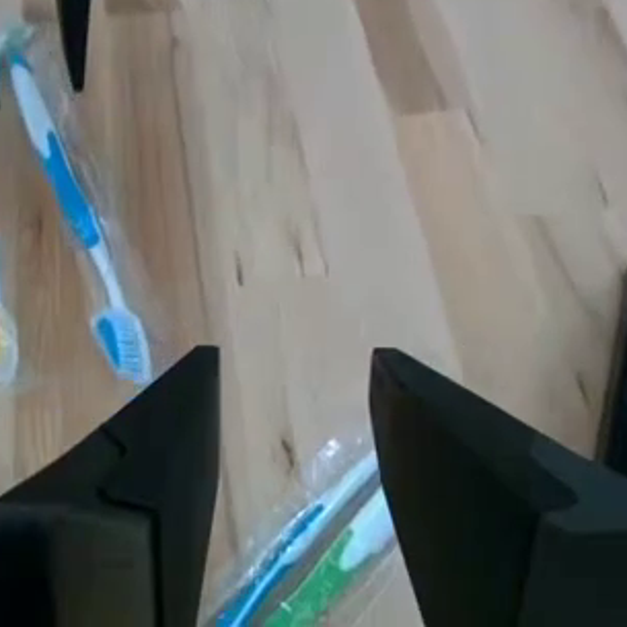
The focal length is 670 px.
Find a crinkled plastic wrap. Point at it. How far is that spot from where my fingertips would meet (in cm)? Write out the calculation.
Where the fingertips would meet: pixel (298, 372), depth ≈ 10.9 cm
Crinkled plastic wrap: pixel (325, 545), depth ≈ 22.5 cm
Ahead = object depth − fingertip depth = 22.5 − 10.9 = 11.6 cm
Right of the fingertips ≈ 2.0 cm
Down from the fingertips ≈ 7.8 cm
Straight-line distance = √(ahead² + right² + down²) = √(11.6² + 2.0² + 7.8²) = 14.1 cm
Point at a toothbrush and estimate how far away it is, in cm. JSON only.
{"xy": [116, 325], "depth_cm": 25.9}
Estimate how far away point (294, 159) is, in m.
0.308
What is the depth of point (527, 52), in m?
0.337
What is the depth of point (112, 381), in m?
0.261
